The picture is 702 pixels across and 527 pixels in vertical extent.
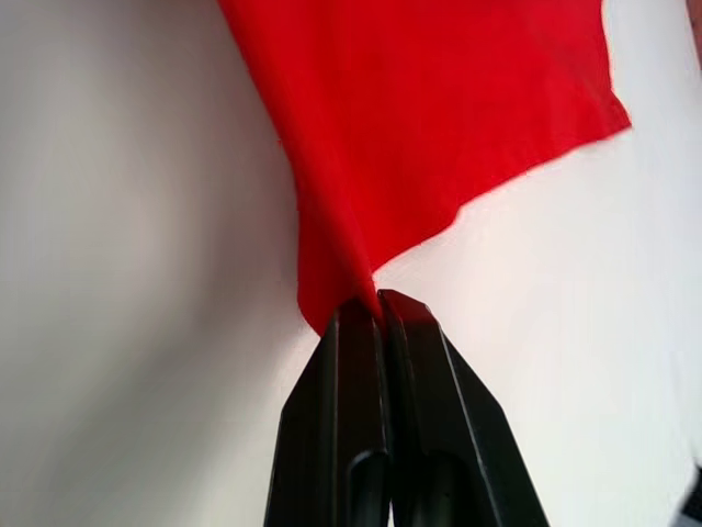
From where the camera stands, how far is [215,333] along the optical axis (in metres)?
0.095

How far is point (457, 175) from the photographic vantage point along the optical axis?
15.0cm

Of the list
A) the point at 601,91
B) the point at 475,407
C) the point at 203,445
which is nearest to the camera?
the point at 475,407

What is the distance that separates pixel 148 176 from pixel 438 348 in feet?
0.220

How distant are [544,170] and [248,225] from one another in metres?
0.161

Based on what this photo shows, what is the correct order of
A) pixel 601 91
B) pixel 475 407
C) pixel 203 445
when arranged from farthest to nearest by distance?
1. pixel 601 91
2. pixel 203 445
3. pixel 475 407

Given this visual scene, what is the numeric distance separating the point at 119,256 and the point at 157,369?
0.079 ft

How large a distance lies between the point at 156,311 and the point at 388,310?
0.048 metres

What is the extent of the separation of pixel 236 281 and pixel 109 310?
0.026m

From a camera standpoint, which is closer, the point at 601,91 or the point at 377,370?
the point at 377,370

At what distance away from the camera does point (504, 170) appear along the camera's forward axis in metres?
0.176

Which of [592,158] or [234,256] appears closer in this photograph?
[234,256]

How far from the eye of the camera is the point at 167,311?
0.294ft

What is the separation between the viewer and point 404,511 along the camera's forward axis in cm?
6.2

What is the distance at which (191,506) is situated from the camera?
91mm

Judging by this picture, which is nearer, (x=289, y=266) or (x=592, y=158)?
(x=289, y=266)

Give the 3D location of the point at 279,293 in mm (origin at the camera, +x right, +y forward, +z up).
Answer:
(-18, 105, -8)

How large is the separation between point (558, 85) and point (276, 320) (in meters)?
0.185

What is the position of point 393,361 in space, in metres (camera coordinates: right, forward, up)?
(0.007, 0.071, -0.017)

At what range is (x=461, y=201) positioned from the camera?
0.151 metres

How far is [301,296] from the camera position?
108mm

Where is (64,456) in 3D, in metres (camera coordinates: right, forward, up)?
(-0.053, 0.078, -0.036)

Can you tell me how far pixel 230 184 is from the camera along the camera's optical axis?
0.098 meters
